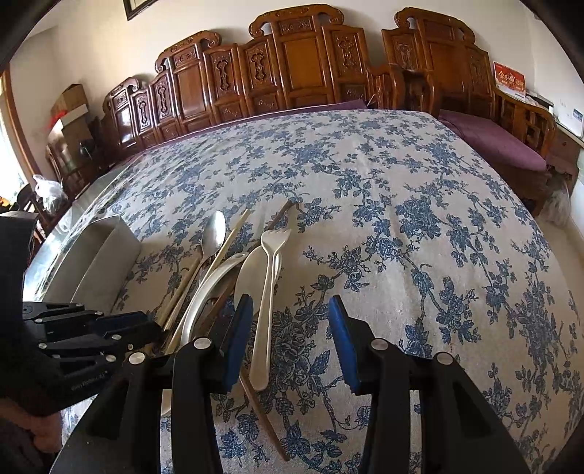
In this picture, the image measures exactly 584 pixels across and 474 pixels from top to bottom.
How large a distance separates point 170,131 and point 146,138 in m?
0.262

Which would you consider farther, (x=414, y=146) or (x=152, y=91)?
(x=152, y=91)

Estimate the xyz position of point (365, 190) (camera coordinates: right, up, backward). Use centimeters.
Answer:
(8.9, 6.7, -25.1)

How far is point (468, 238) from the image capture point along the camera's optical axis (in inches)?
6.82

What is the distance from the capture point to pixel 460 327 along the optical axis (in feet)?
0.405

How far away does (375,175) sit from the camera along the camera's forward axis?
27.0 cm

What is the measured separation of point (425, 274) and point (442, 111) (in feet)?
3.653

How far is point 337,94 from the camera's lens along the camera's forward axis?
0.967 m

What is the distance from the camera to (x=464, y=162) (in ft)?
0.873

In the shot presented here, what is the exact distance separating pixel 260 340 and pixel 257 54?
1361mm

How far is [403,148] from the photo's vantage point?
0.316 metres

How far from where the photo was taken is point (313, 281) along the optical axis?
18.0 cm

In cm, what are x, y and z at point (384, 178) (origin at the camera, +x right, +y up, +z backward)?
(12.1, 8.8, -26.3)

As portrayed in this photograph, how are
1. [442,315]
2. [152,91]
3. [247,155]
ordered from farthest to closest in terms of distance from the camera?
1. [152,91]
2. [247,155]
3. [442,315]

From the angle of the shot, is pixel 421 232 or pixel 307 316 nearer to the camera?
pixel 307 316

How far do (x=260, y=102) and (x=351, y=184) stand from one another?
1106 mm

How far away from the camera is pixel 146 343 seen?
0.144 metres

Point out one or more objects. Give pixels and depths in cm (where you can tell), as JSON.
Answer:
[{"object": "white fork", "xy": [272, 255], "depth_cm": 18.0}, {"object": "purple cushion", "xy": [499, 145]}, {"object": "cloth", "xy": [419, 219], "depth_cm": 20.3}]
